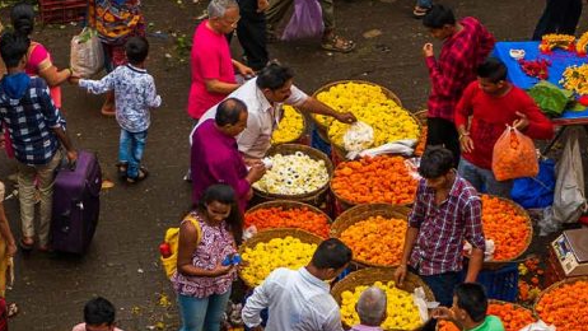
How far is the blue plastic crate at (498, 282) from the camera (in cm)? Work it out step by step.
Edge pixels: (477, 281), (518, 281)
Real size: about 31.4 cm
Size in pixels = 518 - 477 = 41 px
Focal length: about 1350 px
Depth = focal length * real size / size in pixels = 1350 * 31.4 / 41 = 1033.9 cm
